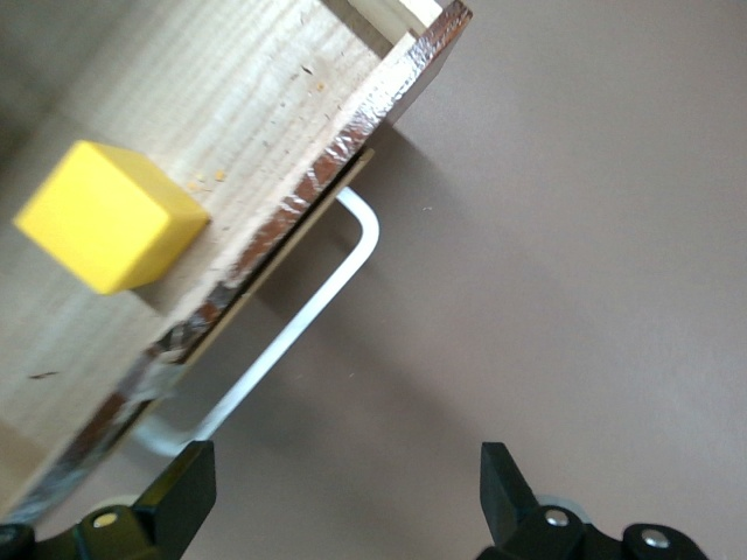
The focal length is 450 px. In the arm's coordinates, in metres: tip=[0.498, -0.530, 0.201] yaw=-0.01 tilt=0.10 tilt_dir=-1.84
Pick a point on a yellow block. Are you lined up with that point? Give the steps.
Yellow block: at (107, 215)
Where the gripper would land: (370, 313)
Gap right in the image ≈ -0.106 m
Gap up in the image ≈ 0.088 m
Image right, in the arm's axes = (cos(yaw), sin(yaw)) = (cos(-0.01), sin(-0.01)) = (1.000, -0.010)
Image up, in the arm's axes = (-sin(yaw), cos(yaw)) = (0.010, 1.000)
Move = gap right × image right + gap up × image up = -0.106 × (1.000, -0.010) + 0.088 × (0.010, 1.000) = (-0.105, 0.089) m
Goal = tip + move = (0.498, -0.530) + (-0.105, 0.089) = (0.393, -0.441) m
Distance to move = √((-0.105)² + 0.089²) = 0.138 m
Lined up (within 0.02 m)? 0.138 ≥ 0.02, so no
